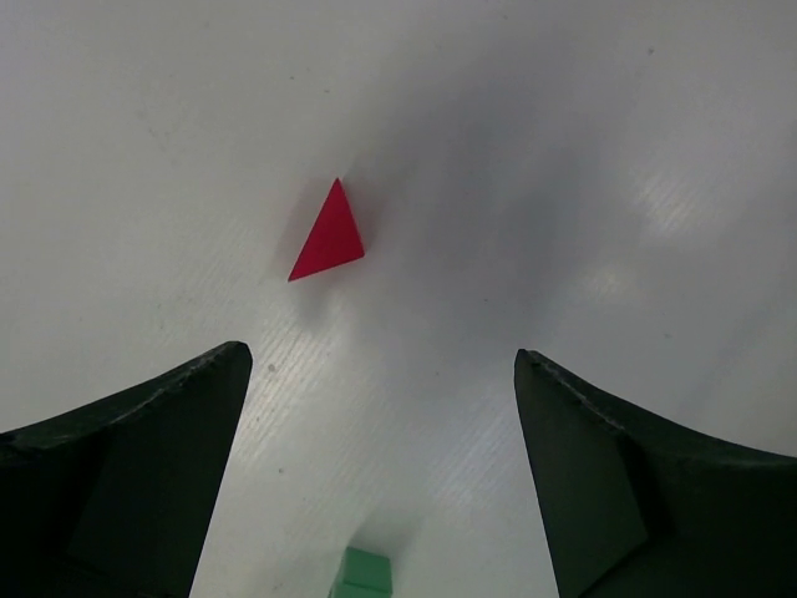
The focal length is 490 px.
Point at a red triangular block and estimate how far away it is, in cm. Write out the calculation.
Location: (333, 243)
Endpoints: (312, 229), (364, 254)
Size in the image = sqrt((364 - 312)^2 + (254 - 229)^2) = 58 px
True size ≈ 2.9 cm
Depth = focal length * true size / size in the image = 490 * 2.9 / 58 = 24.5 cm
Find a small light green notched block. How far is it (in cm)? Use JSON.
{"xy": [364, 576], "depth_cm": 28.3}
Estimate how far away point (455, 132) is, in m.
0.272
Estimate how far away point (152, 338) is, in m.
0.278
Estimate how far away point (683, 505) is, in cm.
6.1
